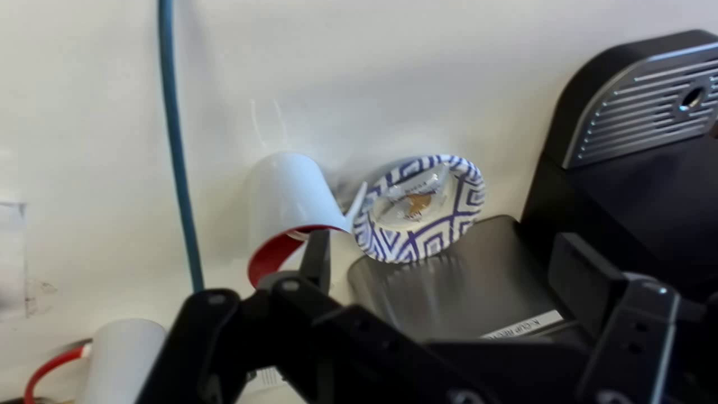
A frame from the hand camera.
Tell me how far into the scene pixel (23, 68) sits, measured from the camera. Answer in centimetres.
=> Around 27.5 centimetres.
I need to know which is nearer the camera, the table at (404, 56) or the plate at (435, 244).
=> The table is nearer the lens.
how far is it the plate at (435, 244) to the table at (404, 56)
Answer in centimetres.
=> Best guess: 22.9 centimetres.
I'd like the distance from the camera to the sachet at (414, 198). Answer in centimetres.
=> 42.7 centimetres, roughly.
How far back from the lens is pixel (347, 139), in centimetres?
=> Around 39.2 centimetres.
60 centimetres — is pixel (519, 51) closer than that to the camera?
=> Yes.
